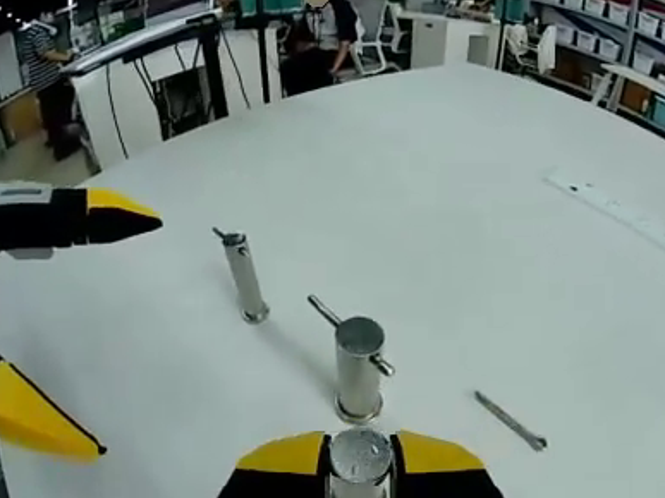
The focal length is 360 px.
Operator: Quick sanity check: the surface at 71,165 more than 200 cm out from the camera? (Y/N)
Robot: Y
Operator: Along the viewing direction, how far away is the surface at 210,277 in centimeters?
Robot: 26.2 cm
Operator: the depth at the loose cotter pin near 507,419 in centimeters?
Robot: 16.4 cm
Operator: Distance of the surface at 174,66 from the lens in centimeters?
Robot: 167.9 cm
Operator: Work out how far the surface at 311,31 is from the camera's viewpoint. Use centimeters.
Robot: 207.1 cm
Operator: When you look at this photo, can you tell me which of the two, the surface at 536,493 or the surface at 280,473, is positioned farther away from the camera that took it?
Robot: the surface at 536,493
